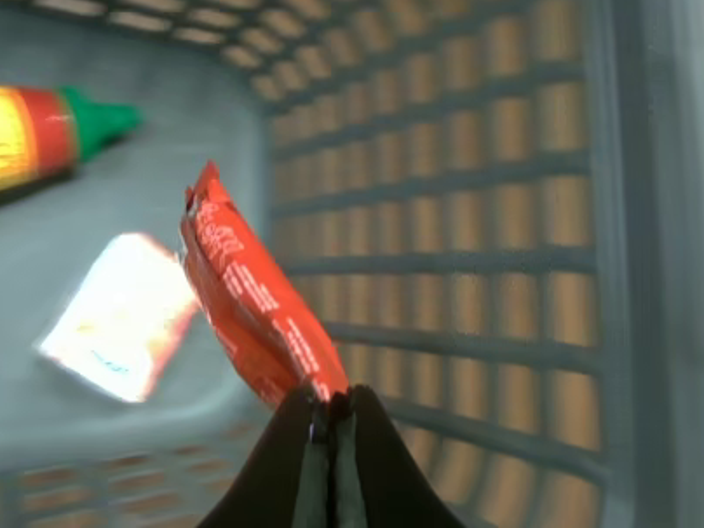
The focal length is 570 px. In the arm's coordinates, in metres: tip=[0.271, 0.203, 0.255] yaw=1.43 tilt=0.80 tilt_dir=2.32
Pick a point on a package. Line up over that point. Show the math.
Package: pixel (112, 342)
Spot straight below the gripper: (78, 329)
Error right in the picture ~ 0.017 m
Error up in the picture ~ -0.007 m
Picture right, in the arm's axes = (cos(yaw), sin(yaw)) = (cos(1.43), sin(1.43)) = (0.140, 0.990)
Picture up, in the arm's axes = (-sin(yaw), cos(yaw)) = (-0.990, 0.140)
Move = error right * picture right + error up * picture up = 0.017 * (0.140, 0.990) + (-0.007) * (-0.990, 0.140) = (0.009, 0.016) m
Goal = tip + move = (0.271, 0.203) + (0.009, 0.016) = (0.280, 0.219) m
Distance to move = sqrt(0.009**2 + 0.016**2) = 0.018 m
Already lined up (within 0.02 m)? 0.018 < 0.02, so yes
